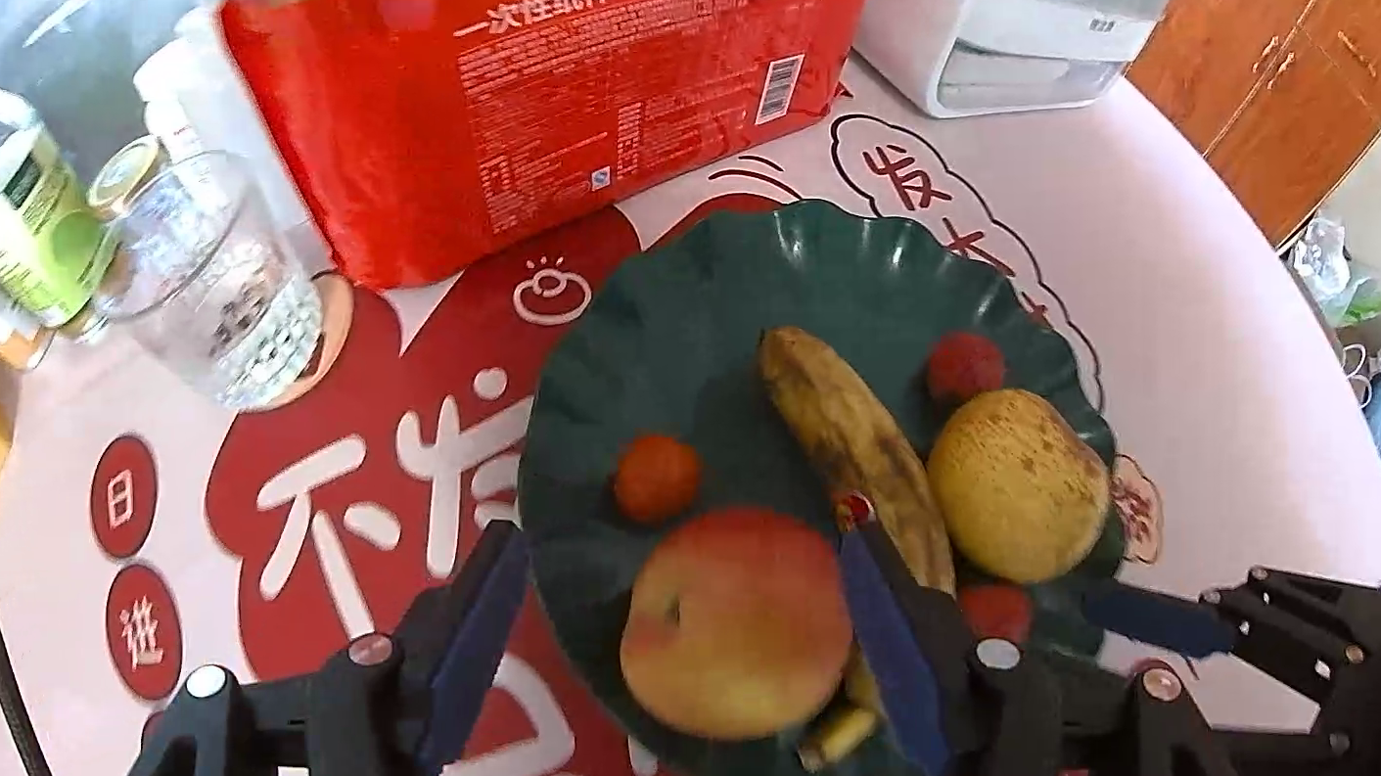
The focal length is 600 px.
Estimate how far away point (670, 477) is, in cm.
19.5
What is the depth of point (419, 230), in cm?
21.4
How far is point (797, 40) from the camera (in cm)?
24.2
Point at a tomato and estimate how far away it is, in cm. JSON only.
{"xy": [661, 470], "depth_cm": 19.6}
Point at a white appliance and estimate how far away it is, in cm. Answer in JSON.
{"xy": [1031, 11], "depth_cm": 24.2}
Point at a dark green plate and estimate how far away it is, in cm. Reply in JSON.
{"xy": [661, 355], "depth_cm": 22.8}
